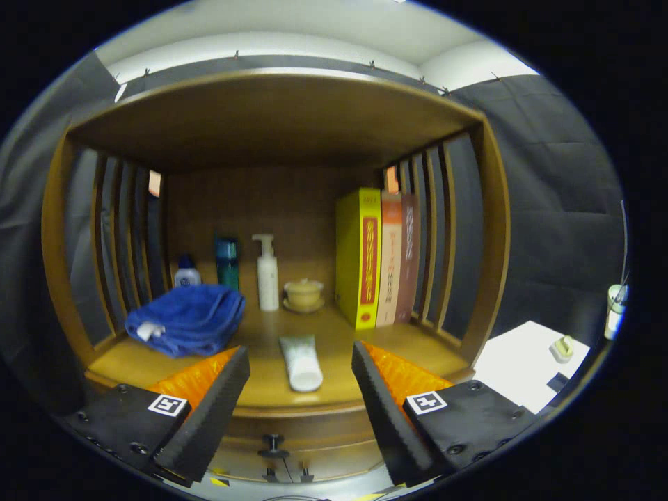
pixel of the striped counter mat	no striped counter mat in this image
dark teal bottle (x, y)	x=226, y=261
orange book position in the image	x=390, y=258
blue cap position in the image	x=186, y=261
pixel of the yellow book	x=358, y=258
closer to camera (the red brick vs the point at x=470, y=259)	not found
